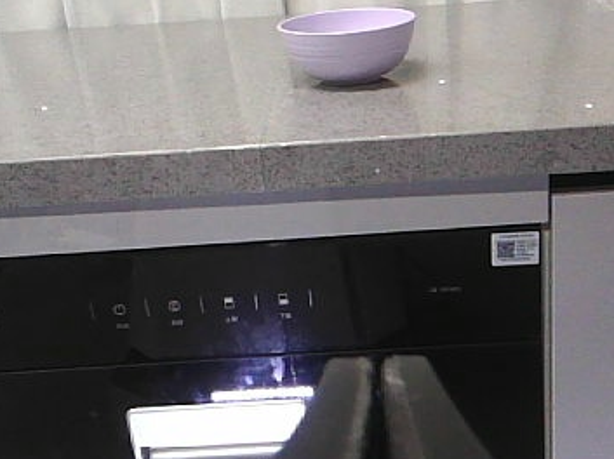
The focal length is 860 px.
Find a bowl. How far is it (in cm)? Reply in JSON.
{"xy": [345, 42], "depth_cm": 76.9}
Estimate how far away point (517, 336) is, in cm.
74.5
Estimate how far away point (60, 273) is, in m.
0.73
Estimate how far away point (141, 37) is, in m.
1.15
